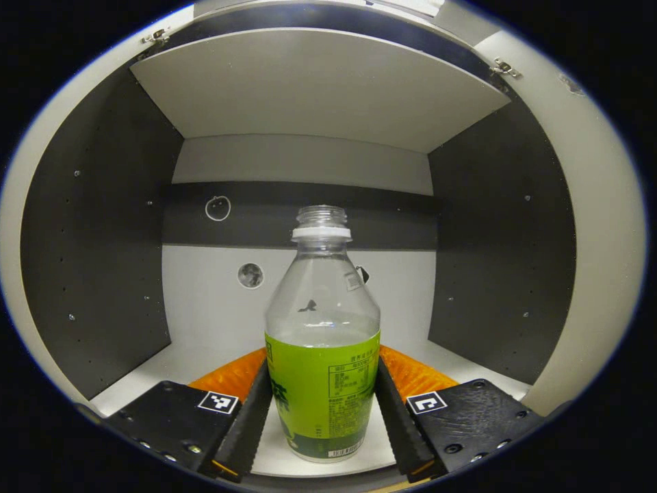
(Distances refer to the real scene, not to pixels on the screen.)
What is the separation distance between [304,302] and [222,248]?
24.3 centimetres

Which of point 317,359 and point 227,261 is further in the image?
point 227,261

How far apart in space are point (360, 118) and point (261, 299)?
34.5 centimetres

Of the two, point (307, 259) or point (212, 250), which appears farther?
point (212, 250)

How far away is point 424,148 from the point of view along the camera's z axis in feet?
1.15

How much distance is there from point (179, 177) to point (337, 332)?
14.25 inches

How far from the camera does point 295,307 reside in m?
0.10

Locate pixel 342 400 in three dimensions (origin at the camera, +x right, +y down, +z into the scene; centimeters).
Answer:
(0.8, 9.1, 8.7)

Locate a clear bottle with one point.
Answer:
(321, 294)

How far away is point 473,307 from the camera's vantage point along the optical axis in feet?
0.85

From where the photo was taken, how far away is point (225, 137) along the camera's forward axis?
30.0cm

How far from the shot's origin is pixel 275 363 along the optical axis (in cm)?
9.7

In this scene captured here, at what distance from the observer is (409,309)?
0.35 metres

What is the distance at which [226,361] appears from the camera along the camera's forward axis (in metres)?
0.28

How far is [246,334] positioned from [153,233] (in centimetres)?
22.7

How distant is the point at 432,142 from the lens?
32.1 cm

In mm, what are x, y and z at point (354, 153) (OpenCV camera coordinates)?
(44, -179, 337)

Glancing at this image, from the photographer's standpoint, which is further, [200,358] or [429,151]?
[429,151]
